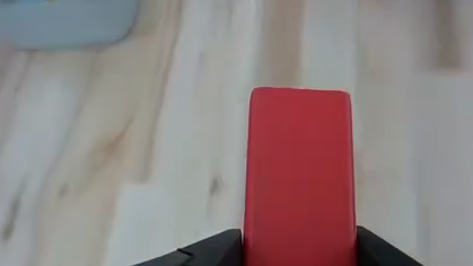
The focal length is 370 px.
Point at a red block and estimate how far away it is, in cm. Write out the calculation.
Position in the image: (300, 229)
Edge pixels: (246, 198), (353, 198)
Size in the image = 353 - 246 = 107 px
True size ≈ 3.0 cm
Distance from the camera = focal length × true size / size in the image = 370 × 3.0 / 107 = 10.4 cm
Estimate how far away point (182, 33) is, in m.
0.326
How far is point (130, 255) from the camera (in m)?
0.256
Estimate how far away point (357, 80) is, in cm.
29.3
